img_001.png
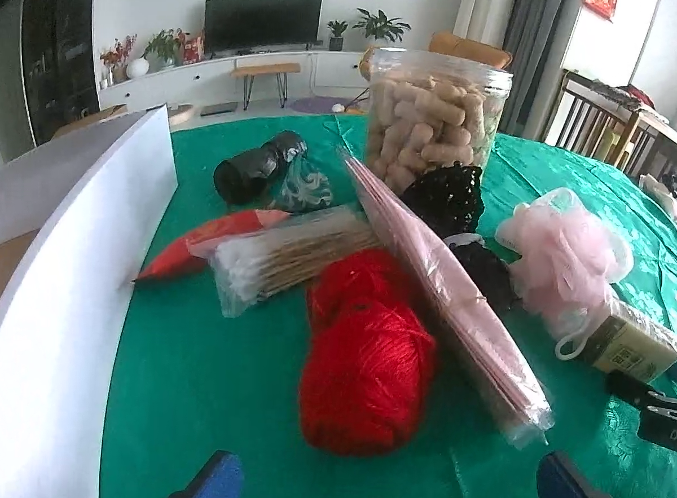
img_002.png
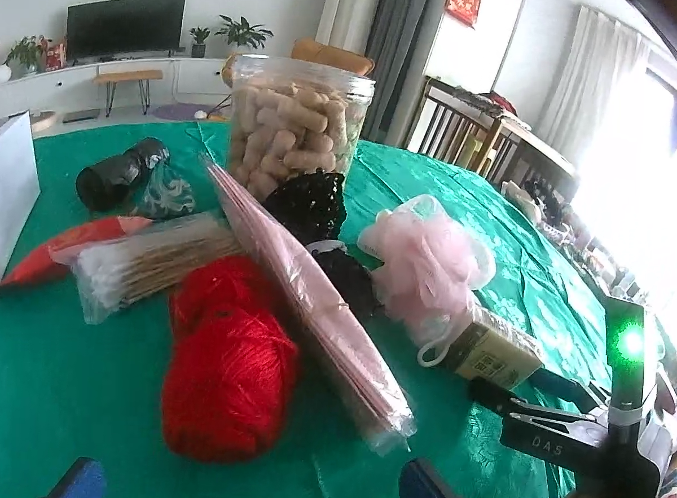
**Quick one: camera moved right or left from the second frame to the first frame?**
Left

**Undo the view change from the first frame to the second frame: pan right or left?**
Left

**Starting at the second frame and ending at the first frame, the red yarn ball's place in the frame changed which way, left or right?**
Right

